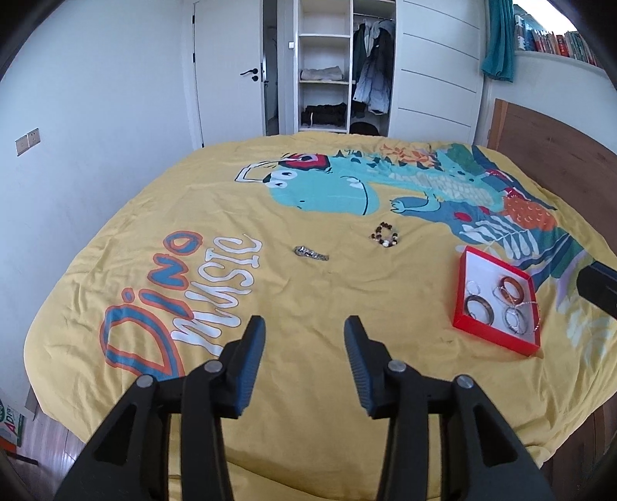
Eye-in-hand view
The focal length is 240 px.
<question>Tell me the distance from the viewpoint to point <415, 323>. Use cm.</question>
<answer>approx. 35.2 centimeters</answer>
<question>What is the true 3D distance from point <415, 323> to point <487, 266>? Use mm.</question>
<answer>approx. 270 millimeters</answer>
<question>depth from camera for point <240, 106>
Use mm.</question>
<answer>approx. 1655 millimeters</answer>
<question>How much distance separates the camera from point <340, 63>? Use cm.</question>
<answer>approx. 145.5 centimeters</answer>
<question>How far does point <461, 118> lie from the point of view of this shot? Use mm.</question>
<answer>approx. 1253 millimeters</answer>
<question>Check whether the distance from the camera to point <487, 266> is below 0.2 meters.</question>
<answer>no</answer>
